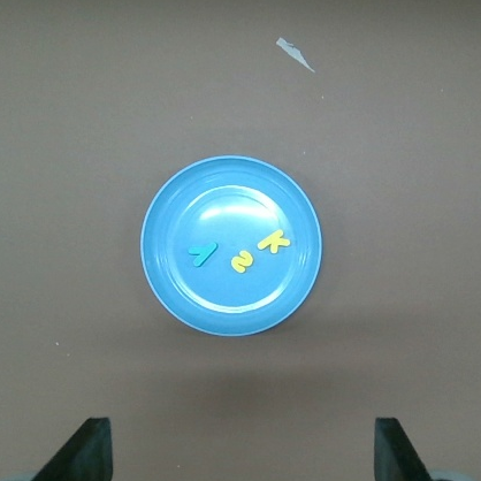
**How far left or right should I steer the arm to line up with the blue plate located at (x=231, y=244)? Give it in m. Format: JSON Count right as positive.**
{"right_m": -0.036}

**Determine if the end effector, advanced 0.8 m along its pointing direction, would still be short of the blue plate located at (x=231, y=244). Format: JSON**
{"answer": false}

